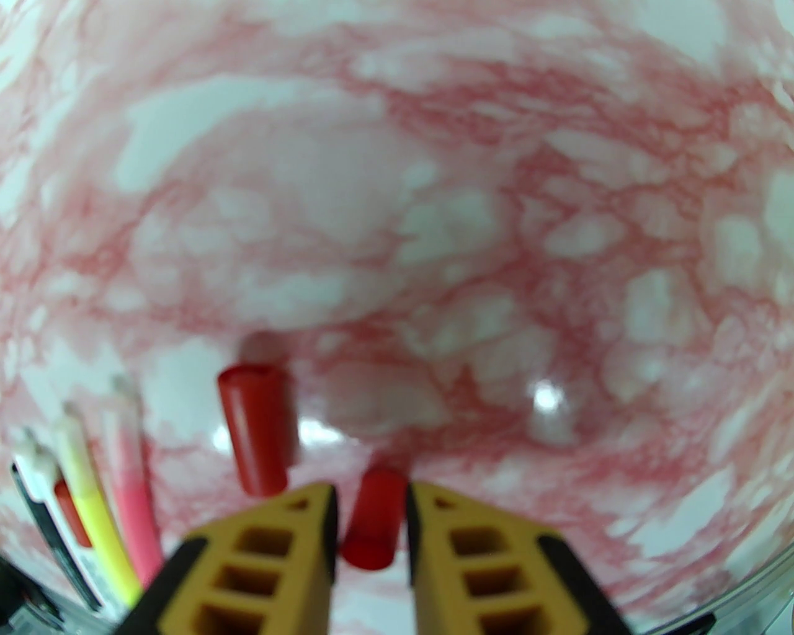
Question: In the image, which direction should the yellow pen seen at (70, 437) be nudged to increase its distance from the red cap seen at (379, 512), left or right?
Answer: left

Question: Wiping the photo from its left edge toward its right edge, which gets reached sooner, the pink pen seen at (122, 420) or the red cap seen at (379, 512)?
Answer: the pink pen

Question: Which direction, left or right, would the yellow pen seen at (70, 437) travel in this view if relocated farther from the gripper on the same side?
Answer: left

